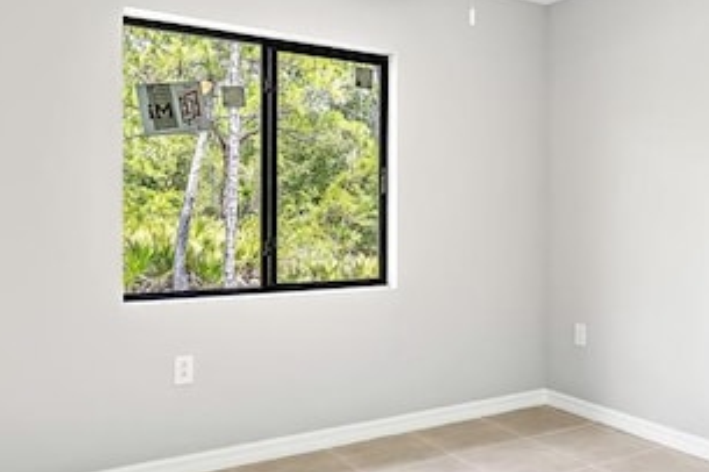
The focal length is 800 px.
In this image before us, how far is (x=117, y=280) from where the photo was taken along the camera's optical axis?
11.1ft

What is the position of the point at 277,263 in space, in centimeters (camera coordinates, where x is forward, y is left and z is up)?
(380, 35, -13)

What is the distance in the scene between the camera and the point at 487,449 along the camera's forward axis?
3.72 metres

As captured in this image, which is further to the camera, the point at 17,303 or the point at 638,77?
the point at 638,77

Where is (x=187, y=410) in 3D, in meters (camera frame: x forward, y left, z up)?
(3.52, 0.70, -0.74)

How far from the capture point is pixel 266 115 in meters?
3.76

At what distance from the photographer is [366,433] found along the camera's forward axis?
392 centimetres

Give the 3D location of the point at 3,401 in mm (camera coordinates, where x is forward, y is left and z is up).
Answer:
(3171, 1301, -619)

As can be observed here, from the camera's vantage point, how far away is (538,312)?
4497 mm

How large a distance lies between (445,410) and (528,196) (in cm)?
128

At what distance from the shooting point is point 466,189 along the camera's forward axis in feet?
13.9

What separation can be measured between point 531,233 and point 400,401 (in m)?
1.22

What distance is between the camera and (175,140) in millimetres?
3588

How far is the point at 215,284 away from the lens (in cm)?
367

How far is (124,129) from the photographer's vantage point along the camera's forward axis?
343cm

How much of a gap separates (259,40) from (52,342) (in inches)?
62.2

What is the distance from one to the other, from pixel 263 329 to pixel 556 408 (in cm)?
178

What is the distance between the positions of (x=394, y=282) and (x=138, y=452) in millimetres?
1408

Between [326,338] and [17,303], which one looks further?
[326,338]

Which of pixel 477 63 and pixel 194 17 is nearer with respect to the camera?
pixel 194 17

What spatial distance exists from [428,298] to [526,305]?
680 mm
